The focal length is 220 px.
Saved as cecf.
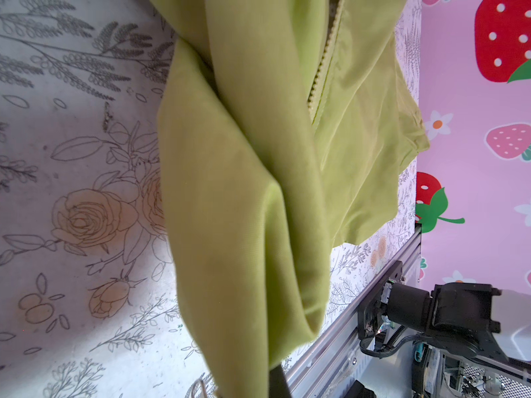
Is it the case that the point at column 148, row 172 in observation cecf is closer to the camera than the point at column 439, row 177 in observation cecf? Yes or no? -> yes
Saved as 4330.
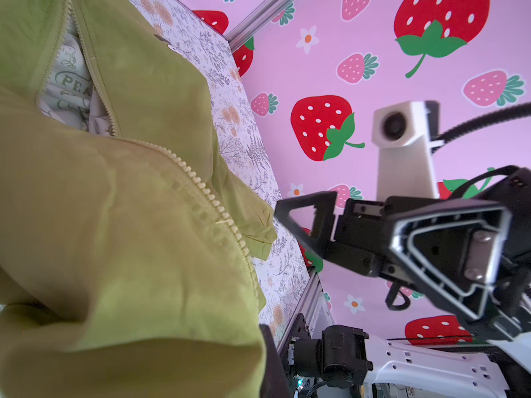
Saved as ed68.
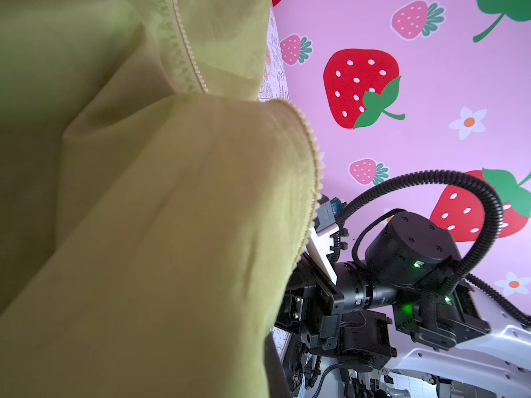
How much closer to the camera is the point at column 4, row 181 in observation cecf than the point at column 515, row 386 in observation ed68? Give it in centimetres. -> 23.2 centimetres
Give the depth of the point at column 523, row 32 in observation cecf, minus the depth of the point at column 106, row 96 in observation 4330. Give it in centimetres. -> 23.6 centimetres
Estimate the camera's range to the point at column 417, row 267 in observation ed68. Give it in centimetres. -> 22.0 centimetres
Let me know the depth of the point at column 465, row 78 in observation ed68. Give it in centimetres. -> 50.7 centimetres
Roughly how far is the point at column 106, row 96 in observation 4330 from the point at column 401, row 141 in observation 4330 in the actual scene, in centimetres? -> 28.6 centimetres
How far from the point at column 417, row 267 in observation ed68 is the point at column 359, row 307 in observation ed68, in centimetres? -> 7.7 centimetres
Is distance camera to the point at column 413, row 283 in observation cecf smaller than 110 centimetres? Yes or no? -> yes
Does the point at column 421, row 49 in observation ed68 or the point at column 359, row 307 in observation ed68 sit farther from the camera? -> the point at column 421, row 49 in observation ed68
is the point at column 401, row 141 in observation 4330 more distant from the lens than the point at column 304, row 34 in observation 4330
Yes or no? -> no
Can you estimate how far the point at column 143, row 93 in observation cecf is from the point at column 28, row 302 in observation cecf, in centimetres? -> 10.5 centimetres
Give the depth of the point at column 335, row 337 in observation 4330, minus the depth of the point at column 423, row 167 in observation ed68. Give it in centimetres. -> -16.5 centimetres
